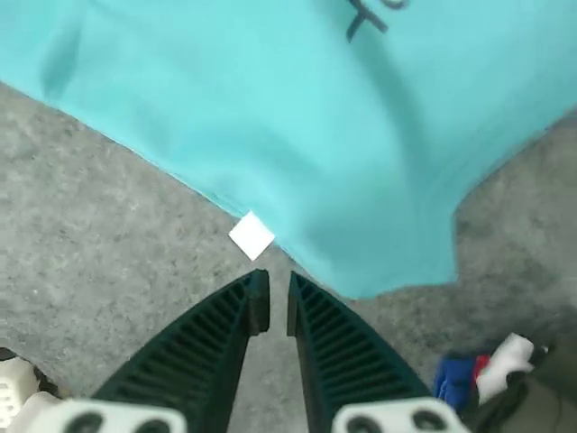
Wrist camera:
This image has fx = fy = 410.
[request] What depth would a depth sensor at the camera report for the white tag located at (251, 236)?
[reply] 18cm
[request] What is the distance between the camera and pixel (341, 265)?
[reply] 19cm
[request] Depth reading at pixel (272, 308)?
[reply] 20cm
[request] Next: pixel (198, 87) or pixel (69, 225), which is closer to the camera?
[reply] pixel (198, 87)
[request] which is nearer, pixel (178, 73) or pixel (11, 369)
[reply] pixel (178, 73)
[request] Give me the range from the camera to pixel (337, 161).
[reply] 16cm
